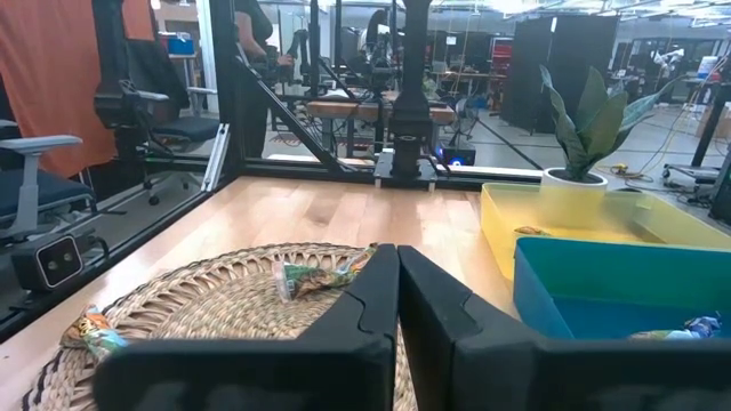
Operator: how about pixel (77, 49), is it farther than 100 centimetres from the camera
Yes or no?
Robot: yes
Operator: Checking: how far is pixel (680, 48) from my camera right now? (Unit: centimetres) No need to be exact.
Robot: 405 centimetres
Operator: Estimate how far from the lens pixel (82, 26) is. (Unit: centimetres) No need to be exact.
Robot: 224 centimetres
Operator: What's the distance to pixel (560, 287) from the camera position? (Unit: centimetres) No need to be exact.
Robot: 41 centimetres
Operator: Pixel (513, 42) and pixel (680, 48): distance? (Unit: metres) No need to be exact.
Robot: 1.78 metres
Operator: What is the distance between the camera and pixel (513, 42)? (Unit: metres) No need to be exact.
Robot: 4.85 metres
